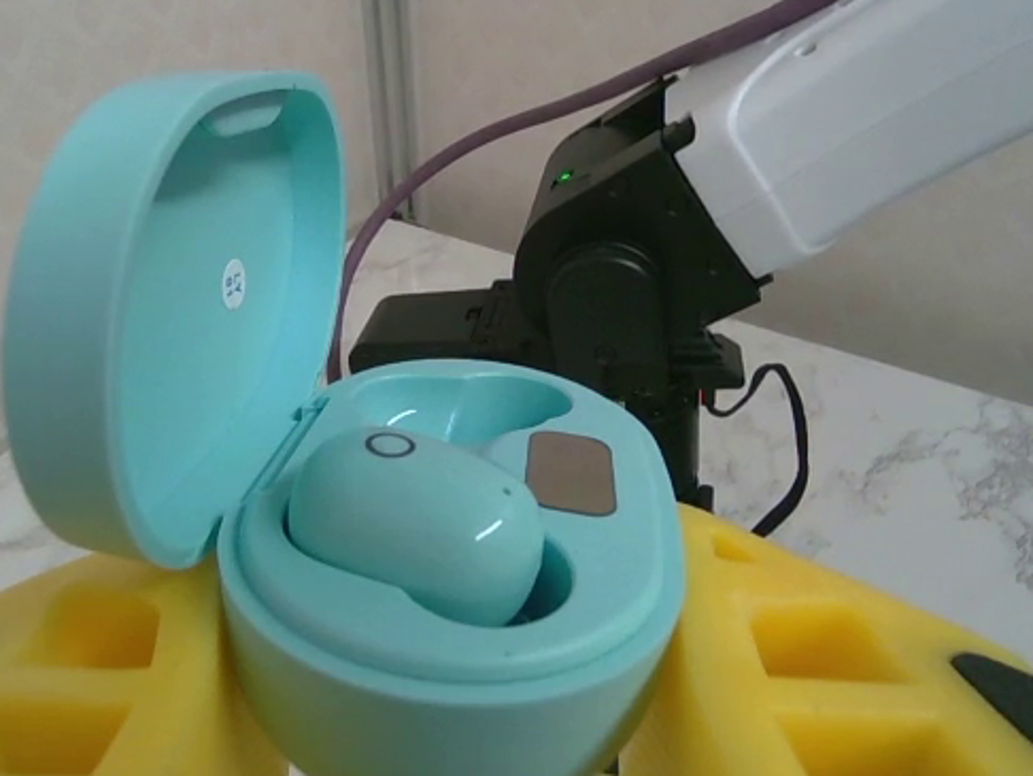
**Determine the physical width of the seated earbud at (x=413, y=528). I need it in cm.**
about 1.3 cm

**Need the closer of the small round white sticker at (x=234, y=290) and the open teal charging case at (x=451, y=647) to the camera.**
the open teal charging case

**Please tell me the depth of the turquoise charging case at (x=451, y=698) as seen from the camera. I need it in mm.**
about 56 mm

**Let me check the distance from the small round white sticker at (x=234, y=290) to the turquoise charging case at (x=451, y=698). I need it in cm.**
about 5.1 cm

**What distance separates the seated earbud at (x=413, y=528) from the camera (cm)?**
about 6.5 cm

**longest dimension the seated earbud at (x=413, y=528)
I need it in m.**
about 0.022 m

